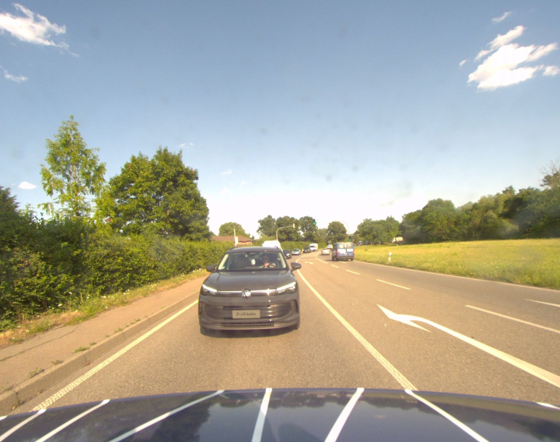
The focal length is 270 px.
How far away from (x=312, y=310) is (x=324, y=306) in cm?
61

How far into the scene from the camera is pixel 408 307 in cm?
711

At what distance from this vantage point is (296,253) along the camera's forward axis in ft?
194

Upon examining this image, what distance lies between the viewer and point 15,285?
5265 mm

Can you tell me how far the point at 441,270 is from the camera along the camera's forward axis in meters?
14.7

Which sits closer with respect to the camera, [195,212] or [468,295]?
[468,295]

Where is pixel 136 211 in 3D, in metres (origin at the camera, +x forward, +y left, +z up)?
(20.57, 11.02, 0.68)

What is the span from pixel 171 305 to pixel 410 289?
8304 mm

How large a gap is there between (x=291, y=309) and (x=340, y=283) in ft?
27.8

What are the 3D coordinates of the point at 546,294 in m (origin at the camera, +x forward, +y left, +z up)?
(8.22, -7.96, -2.24)

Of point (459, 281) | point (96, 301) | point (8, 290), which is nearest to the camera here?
point (8, 290)

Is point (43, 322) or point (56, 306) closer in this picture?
point (43, 322)

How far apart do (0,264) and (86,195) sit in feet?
34.2

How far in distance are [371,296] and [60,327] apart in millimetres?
8410

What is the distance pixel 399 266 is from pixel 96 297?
18.8 meters

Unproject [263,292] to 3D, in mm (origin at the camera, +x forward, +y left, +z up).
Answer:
(4258, 271, -1160)

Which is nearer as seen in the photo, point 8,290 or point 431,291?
point 8,290

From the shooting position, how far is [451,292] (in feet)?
30.0

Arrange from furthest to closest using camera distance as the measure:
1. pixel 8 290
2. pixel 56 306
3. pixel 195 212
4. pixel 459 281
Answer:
pixel 195 212, pixel 459 281, pixel 56 306, pixel 8 290

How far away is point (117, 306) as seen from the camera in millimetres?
7004

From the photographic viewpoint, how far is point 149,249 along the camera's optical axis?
12.1 m

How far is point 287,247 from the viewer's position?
241 feet

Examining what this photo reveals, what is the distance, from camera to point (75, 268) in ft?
22.8
